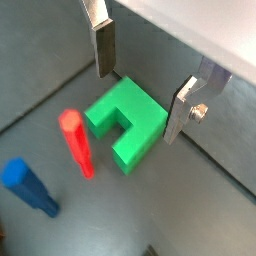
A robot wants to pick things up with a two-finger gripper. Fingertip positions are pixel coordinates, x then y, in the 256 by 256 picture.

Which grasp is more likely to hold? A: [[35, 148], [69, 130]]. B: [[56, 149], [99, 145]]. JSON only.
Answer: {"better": "B", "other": "finger_hits_object"}

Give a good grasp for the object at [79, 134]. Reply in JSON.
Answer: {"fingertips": [[60, 151], [93, 131]]}

